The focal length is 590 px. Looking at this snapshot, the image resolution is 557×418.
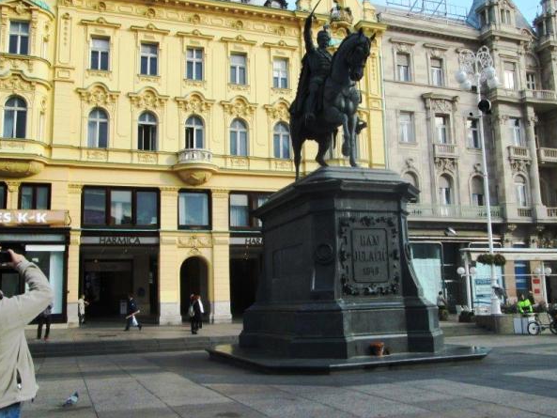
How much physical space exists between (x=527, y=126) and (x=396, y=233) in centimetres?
3442

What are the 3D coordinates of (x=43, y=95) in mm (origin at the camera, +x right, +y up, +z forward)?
(-11926, 5777, 30356)

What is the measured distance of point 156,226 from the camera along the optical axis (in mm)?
31774

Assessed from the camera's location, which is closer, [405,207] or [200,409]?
[200,409]

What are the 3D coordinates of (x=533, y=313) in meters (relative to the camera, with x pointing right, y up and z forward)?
(10.16, -4.16, 23.29)

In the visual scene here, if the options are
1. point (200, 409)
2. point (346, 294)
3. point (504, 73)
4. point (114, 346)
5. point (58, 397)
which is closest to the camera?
point (200, 409)

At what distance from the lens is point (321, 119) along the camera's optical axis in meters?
12.8

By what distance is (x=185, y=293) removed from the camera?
123ft

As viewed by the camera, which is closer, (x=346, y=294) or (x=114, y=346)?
(x=346, y=294)

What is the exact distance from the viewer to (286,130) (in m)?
35.3

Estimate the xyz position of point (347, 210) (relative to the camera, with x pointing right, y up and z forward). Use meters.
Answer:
(1.29, -0.04, 11.08)

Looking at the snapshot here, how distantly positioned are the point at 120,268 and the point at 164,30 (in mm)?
14407

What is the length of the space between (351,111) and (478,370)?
5.86m

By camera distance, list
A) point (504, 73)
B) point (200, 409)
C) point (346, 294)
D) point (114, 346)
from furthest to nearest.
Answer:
point (504, 73) > point (114, 346) > point (346, 294) > point (200, 409)

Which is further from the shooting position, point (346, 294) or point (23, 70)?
point (23, 70)

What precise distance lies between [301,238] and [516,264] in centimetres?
3079

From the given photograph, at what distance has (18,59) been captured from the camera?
29.6 meters

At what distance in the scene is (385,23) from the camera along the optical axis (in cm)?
3843

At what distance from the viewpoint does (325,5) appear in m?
38.0

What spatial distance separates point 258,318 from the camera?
43.4 feet

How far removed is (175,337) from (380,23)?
2590cm

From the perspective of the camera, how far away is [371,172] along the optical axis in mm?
11407

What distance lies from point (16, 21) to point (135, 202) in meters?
10.8
